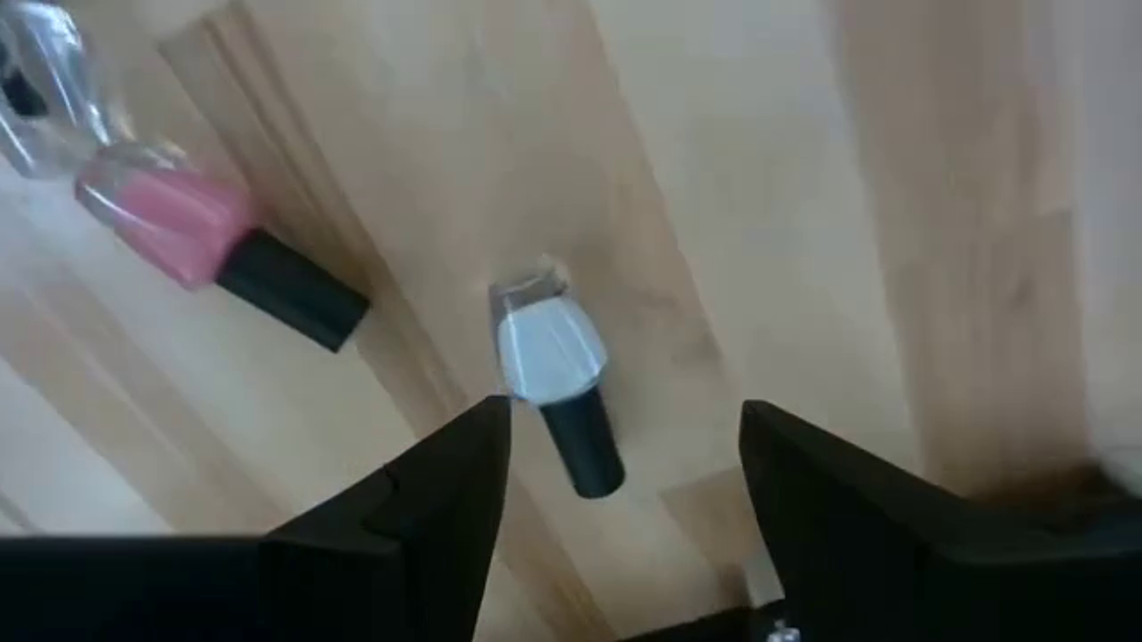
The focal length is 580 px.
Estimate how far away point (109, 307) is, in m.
0.145
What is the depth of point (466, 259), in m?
0.140
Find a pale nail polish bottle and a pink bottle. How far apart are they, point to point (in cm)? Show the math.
Pale nail polish bottle: at (557, 378), depth ≈ 13.4 cm
Pink bottle: at (197, 241), depth ≈ 12.2 cm
Gap across the image ≈ 8.3 cm
Depth gap = 13.4 − 12.2 = 1.2 cm
Distance = √(gap across the image² + depth gap²) = √(8.3² + 1.2²) = 8.4 cm
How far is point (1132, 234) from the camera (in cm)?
13.8
